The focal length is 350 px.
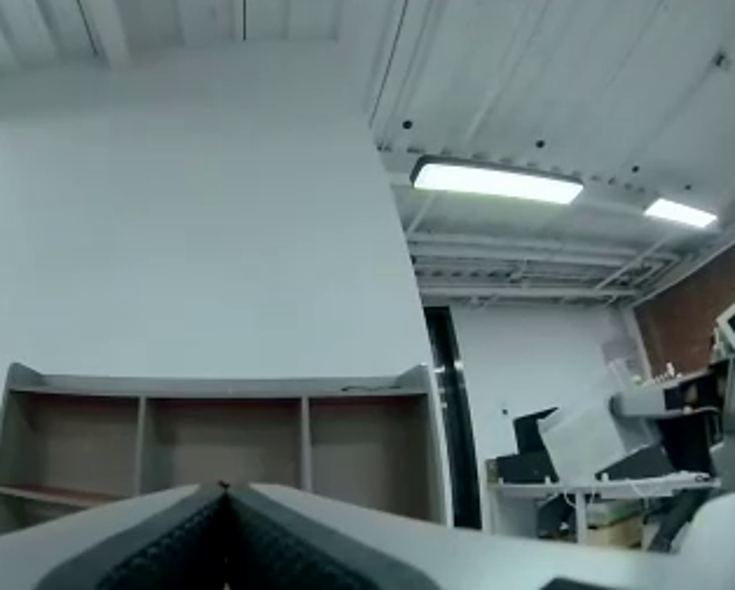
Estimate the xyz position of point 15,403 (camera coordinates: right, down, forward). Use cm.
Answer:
(-69.0, 23.4, 45.4)

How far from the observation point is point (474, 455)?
147.46 inches

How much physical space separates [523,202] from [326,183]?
2.472m

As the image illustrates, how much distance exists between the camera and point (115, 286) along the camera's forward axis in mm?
733

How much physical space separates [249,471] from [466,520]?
142.92 inches

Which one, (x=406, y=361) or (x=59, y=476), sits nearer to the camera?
(x=59, y=476)

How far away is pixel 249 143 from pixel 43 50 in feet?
4.396

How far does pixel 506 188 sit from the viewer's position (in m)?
2.137

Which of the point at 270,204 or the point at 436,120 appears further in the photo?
the point at 436,120

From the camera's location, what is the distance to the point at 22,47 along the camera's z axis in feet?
3.175

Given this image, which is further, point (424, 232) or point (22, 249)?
point (424, 232)

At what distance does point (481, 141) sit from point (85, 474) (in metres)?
2.711

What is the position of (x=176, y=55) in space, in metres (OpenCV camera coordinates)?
(-0.762, -1.123, 1.261)

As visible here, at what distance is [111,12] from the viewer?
918 mm

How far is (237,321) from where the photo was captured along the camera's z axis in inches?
31.44

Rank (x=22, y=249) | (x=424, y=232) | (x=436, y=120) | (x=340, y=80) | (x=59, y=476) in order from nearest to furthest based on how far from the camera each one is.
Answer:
1. (x=59, y=476)
2. (x=22, y=249)
3. (x=340, y=80)
4. (x=436, y=120)
5. (x=424, y=232)

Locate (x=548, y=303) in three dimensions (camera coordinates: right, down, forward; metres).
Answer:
(2.372, 0.095, 4.803)

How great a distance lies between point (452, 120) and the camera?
7.206ft

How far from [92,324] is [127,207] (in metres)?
0.385

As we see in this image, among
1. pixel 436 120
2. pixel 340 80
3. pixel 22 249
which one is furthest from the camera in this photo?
pixel 436 120

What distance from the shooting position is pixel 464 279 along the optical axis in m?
4.150

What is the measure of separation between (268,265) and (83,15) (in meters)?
1.579

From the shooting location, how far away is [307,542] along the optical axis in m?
0.073
